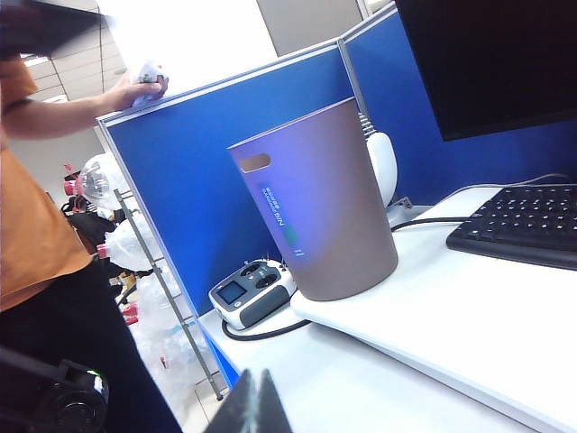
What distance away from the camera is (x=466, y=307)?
1.507 feet

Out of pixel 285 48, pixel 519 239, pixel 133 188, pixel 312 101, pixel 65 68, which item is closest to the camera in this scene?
pixel 519 239

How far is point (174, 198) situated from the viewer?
844 millimetres

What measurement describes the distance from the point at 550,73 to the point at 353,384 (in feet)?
1.434

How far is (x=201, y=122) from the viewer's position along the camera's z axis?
862mm

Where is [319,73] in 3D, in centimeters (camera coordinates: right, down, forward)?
(6.3, -34.4, 99.9)

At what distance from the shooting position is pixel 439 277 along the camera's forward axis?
1.773 feet

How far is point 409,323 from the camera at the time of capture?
1.549 feet

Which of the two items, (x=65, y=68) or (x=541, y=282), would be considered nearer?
(x=541, y=282)

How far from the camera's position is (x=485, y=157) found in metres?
0.801

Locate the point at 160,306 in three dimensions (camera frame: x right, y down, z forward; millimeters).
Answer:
(-591, 406, 1831)

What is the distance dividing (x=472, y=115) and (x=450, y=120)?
0.042m

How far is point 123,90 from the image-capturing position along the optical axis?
2.663 ft

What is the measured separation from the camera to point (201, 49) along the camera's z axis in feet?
6.383

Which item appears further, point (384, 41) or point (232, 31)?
point (232, 31)

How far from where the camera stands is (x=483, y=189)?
784 millimetres

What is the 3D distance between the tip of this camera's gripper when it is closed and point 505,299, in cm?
42.7

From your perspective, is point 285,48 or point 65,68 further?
point 65,68

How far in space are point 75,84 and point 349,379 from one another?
5.289m

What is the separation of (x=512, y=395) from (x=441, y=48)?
0.473 meters

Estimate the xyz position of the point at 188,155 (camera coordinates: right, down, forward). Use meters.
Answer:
(-0.218, -0.124, 0.853)

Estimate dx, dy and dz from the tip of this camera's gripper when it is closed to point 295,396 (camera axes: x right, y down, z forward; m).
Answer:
(0.011, 0.188, 0.417)

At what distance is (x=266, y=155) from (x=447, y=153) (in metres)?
0.511

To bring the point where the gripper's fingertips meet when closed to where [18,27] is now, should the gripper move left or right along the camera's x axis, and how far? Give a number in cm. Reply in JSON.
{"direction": "left", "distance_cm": 26.5}

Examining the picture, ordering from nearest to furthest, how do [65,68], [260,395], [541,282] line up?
1. [260,395]
2. [541,282]
3. [65,68]

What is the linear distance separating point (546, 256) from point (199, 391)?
5.922ft

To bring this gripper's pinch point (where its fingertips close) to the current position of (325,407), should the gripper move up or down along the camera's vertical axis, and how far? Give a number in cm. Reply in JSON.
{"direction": "down", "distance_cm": 18.3}
